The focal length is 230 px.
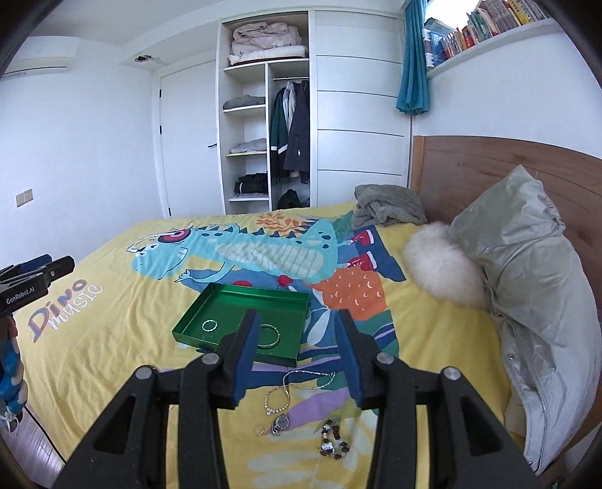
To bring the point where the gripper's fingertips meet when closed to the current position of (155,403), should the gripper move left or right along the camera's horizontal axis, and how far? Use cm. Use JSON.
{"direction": "left", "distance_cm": 5.0}

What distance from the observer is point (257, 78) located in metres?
1.61

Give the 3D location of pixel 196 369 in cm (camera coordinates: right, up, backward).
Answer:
(-3.6, -4.2, -6.9)

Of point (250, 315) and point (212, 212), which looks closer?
point (250, 315)

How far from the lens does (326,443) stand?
0.904 ft

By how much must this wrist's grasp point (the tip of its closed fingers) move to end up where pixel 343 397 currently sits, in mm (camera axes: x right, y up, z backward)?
(82, -225, -226)

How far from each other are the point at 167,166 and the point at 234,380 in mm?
2855

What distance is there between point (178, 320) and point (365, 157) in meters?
1.53

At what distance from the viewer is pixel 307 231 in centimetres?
107.5

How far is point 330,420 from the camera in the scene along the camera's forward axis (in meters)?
0.31

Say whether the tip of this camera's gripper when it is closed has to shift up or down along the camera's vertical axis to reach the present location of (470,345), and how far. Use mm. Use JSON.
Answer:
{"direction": "down", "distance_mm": 118}

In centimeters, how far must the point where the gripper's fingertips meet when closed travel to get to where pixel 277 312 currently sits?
47.6

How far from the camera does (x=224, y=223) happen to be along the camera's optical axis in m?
1.23

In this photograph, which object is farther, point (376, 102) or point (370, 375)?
point (376, 102)

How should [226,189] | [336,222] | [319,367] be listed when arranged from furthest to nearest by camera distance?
[226,189] → [336,222] → [319,367]

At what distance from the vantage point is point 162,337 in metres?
0.48

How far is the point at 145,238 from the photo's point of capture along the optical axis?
1.08 metres

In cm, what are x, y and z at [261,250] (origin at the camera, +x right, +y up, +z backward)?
(-14.0, 0.9, -88.7)

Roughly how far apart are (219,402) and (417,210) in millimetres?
987

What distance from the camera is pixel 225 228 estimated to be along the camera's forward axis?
1.13 meters

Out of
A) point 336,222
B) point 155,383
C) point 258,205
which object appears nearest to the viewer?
point 155,383

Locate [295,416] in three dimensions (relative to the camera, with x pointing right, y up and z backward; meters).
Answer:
(-0.003, -0.284, -0.327)

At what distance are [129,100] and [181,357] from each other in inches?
104.67

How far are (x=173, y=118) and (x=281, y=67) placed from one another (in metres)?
1.41

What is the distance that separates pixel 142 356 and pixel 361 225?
89.4cm

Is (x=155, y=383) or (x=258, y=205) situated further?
(x=258, y=205)

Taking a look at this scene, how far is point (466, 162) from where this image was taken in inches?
27.74
